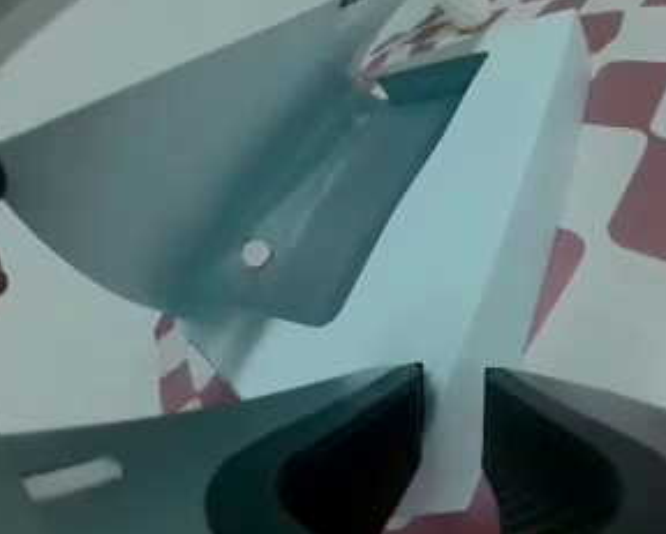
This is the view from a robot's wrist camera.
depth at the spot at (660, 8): 170 millimeters.
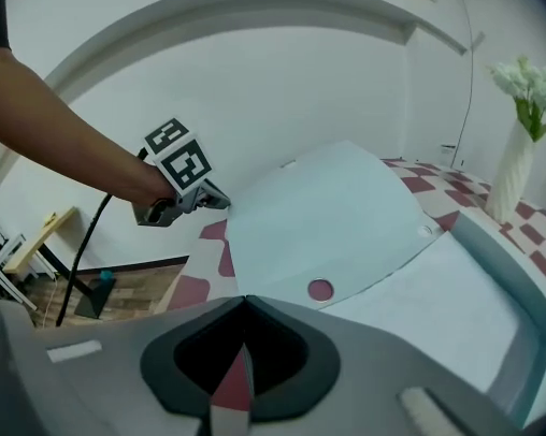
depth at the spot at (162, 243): 985 millimeters.
